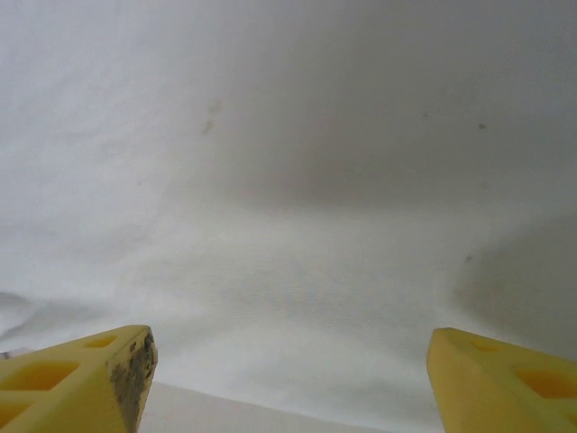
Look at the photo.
Q1. camera to the point at <553, 146> distance pls
[mm] Number only.
A1. 87

Q2. Which object, the point at <454, 191> or the point at <153, 131>, has more distance to the camera?
A2. point at <153, 131>

Q3. Can you tell me whether the point at <312, 230> or the point at <27, 25> is closer to the camera?
A3. point at <312, 230>

Q4. What's the 3D distance the point at <27, 25> to the point at <553, 146>? [mm] Number only.
A4. 216

Q5. Compute the depth of the point at <86, 98> in camera coordinates. [mm] Number only.
A5. 159

